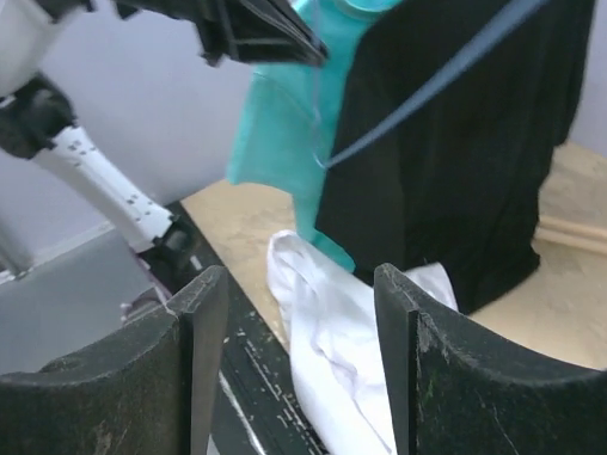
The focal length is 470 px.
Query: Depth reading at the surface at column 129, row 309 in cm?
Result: approximately 79.9 centimetres
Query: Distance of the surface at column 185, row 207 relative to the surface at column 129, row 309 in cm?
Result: approximately 26.9 centimetres
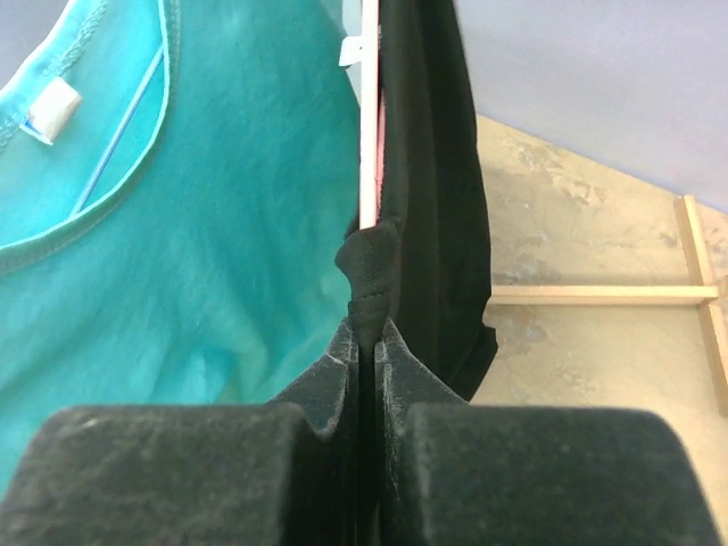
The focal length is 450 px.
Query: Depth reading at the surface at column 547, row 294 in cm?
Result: approximately 53.4 centimetres
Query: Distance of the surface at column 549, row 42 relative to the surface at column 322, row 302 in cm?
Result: approximately 41.3 centimetres
